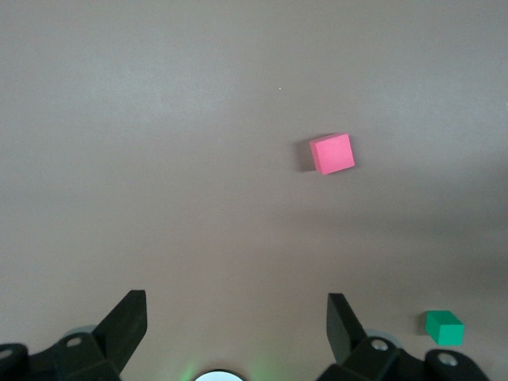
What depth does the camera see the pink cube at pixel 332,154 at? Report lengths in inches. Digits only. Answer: 21.4
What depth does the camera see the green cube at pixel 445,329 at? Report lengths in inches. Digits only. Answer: 24.7
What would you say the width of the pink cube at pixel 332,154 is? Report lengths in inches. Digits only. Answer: 2.7
